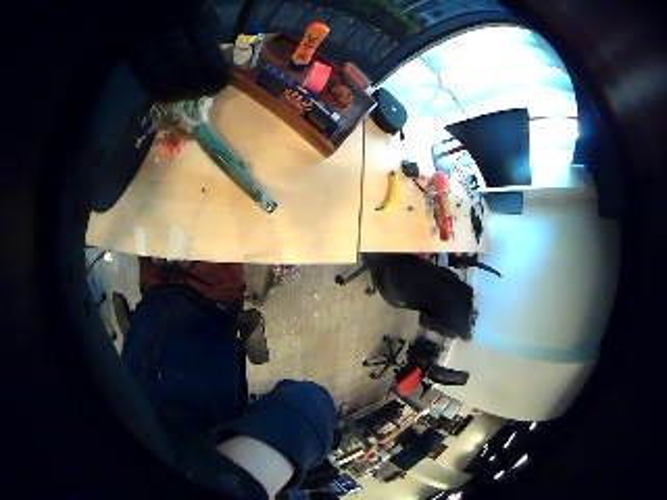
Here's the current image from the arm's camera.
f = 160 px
Q: The surface at [332, 228] is how far from the camera?
A: 39.5 centimetres
Q: Taking depth into account, what's the distance between the surface at [282, 192] and the surface at [332, 228]?
A: 14.5 centimetres
Q: How much deeper does the surface at [221, 305] sit in the image than the surface at [282, 192]?
A: 5.2 centimetres
